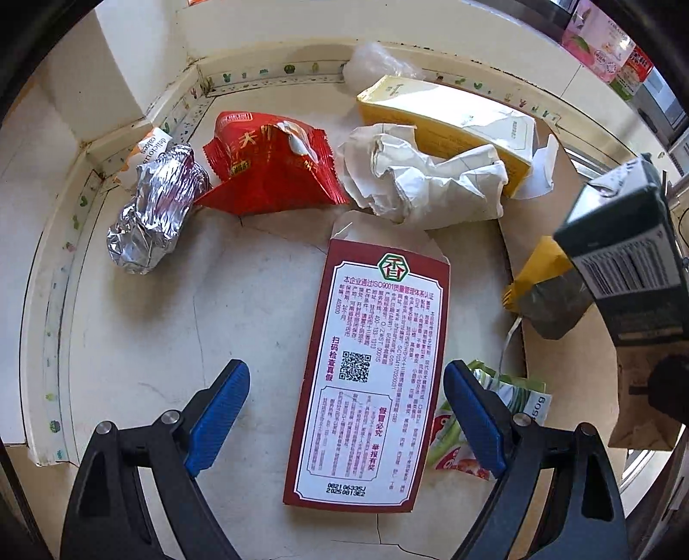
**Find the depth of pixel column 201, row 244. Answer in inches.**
Approx. 5.7 in

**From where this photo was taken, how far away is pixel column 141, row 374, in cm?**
Approx. 11.9 cm

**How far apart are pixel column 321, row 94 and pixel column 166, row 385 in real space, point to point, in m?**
Approx. 0.257 m

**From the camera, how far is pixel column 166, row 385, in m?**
Approx. 0.119 m

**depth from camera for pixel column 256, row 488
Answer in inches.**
Approx. 4.2 in

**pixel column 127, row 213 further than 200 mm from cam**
No

